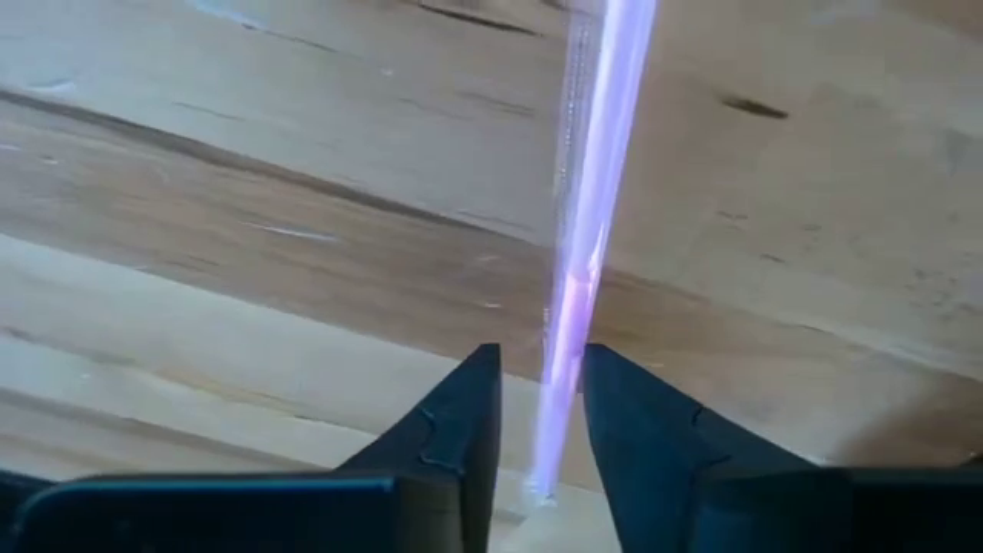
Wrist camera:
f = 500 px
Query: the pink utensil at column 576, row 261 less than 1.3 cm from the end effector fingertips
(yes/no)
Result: No
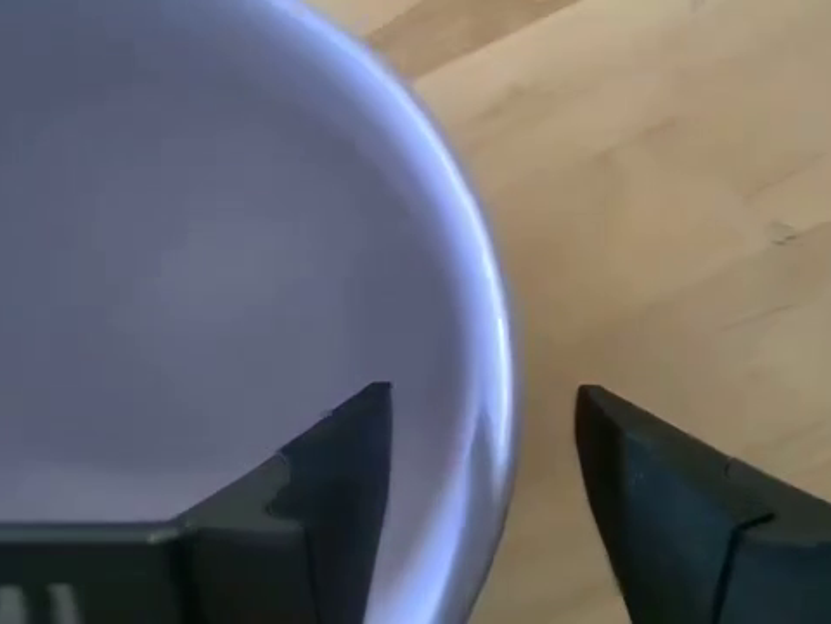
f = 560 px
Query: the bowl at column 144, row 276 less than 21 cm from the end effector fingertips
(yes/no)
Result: Yes
